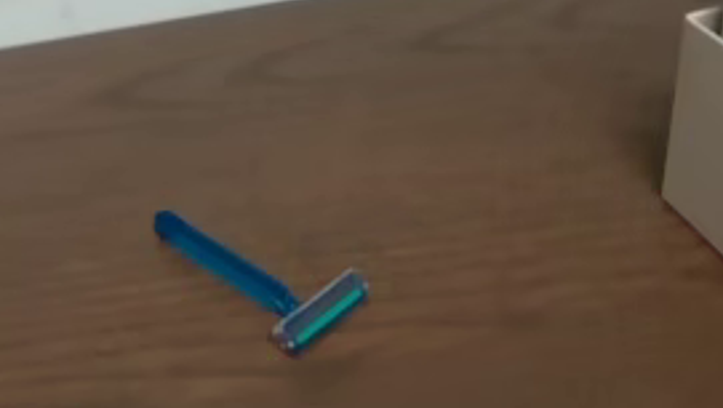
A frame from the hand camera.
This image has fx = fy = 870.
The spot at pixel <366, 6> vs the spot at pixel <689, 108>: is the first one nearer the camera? no
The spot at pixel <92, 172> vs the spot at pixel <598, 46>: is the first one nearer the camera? yes
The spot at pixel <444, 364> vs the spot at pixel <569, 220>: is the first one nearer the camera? yes
